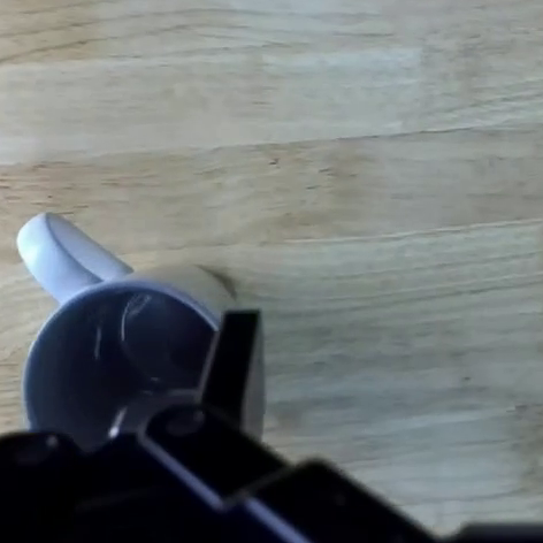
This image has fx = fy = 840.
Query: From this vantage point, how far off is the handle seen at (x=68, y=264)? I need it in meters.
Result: 0.343 m
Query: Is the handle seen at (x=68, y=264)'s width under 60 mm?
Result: yes
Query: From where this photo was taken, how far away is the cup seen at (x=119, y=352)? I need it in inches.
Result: 17.2 in
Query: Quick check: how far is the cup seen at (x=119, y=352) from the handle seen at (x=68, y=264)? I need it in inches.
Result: 4.1 in
